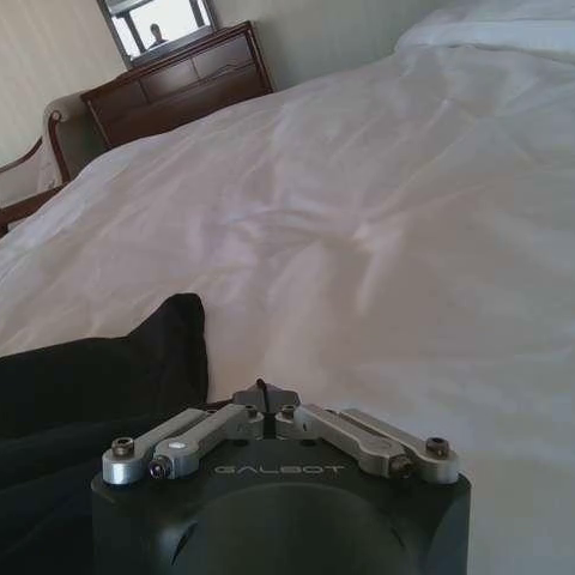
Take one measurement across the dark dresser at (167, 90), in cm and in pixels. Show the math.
True span ≈ 113.4 cm
Opposite edges: (93, 118), (260, 55)
Apparent span = √((260 − 93)² + (118 − 55)²) = 178 px
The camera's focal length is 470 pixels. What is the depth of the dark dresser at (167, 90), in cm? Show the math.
Distance = focal length × true span / apparent span = 470 × 113.4 / 178 = 299.4 cm
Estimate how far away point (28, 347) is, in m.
0.455
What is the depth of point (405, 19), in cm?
300.8
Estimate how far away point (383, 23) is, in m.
3.035
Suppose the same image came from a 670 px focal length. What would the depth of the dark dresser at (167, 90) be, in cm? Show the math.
Distance = focal length × true span / apparent span = 670 × 113.4 / 178 = 426.8 cm
